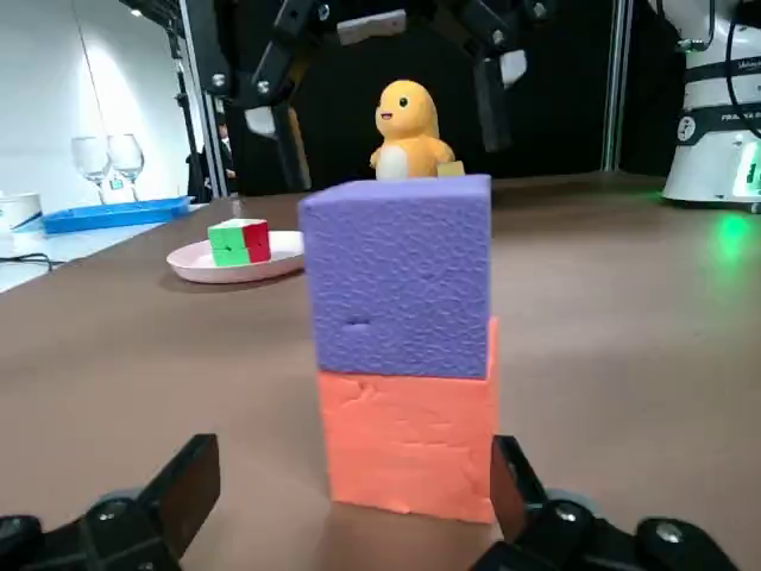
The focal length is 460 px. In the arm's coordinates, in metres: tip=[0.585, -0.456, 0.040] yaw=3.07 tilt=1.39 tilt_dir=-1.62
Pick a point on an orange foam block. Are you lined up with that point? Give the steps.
Orange foam block: pixel (410, 440)
Going straight down, the gripper lands at: (370, 538)
Error right in the picture ~ 0.018 m
Error up in the picture ~ 0.011 m
Picture right, in the arm's axes = (cos(yaw), sin(yaw)) = (cos(3.07), sin(3.07)) = (-0.997, 0.072)
Picture up, in the arm's axes = (-sin(yaw), cos(yaw)) = (-0.072, -0.997)
Move = error right * picture right + error up * picture up = 0.018 * (-0.997, 0.072) + 0.011 * (-0.072, -0.997) = (-0.019, -0.010) m
Goal = tip + move = (0.585, -0.456) + (-0.019, -0.010) = (0.566, -0.466) m
Length of the move = sqrt((-0.019)**2 + (-0.010)**2) = 0.021 m
Lined up (within 0.02 m)? 0.021 >= 0.02, so no
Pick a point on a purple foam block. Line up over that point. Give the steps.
Purple foam block: pixel (400, 275)
Going straight down, the gripper lands at: (370, 538)
Error right in the picture ~ 0.018 m
Error up in the picture ~ 0.008 m
Picture right, in the arm's axes = (cos(yaw), sin(yaw)) = (cos(3.07), sin(3.07)) = (-0.997, 0.072)
Picture up, in the arm's axes = (-sin(yaw), cos(yaw)) = (-0.072, -0.997)
Move = error right * picture right + error up * picture up = 0.018 * (-0.997, 0.072) + 0.008 * (-0.072, -0.997) = (-0.019, -0.007) m
Goal = tip + move = (0.585, -0.456) + (-0.019, -0.007) = (0.566, -0.463) m
Length of the move = sqrt((-0.019)**2 + (-0.007)**2) = 0.02025 m
Lined up already (within 0.02 m)? 0.02025 >= 0.02, so no
